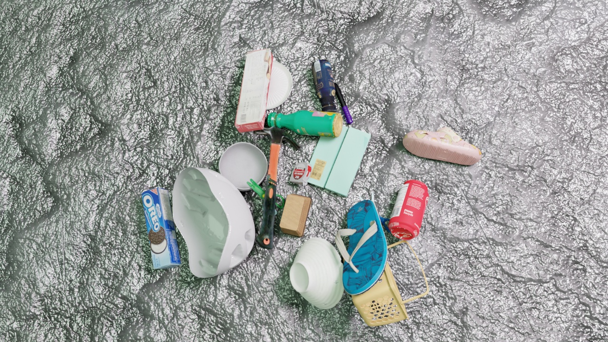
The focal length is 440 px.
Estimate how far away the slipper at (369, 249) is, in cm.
102.9
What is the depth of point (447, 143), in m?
1.078
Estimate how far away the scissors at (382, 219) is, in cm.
114.6
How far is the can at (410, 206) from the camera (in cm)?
108.1
